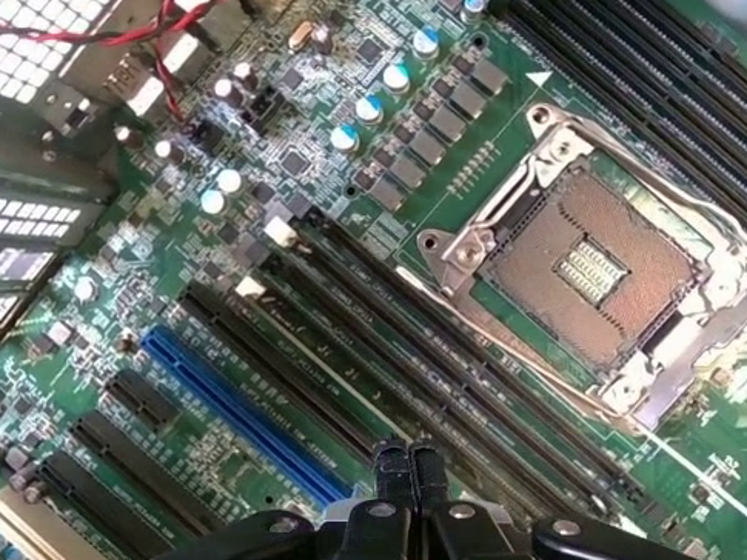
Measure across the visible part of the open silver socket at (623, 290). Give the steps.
Actual size ≈ 8.9 cm
Endpoints: (501, 183), (707, 364)
Size in the image = √((707 - 501)² + (364 - 183)²) = 274 px
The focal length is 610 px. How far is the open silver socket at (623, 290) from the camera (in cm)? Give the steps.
Depth = focal length · actual size / size in the image = 610 · 8.9 / 274 = 19.8 cm
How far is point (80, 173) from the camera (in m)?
0.201
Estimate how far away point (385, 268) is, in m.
0.203
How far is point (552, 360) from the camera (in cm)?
20.6
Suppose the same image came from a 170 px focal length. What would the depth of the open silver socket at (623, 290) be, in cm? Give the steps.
Depth = focal length · actual size / size in the image = 170 · 8.9 / 274 = 5.5 cm
